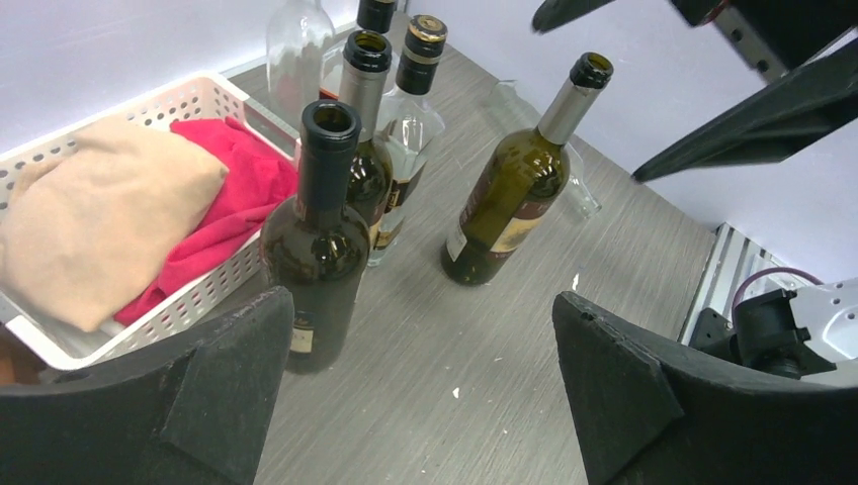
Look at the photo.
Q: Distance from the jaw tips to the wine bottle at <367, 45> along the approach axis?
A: 18.1 cm
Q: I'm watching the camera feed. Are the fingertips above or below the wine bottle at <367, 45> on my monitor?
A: below
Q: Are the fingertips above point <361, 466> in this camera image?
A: yes
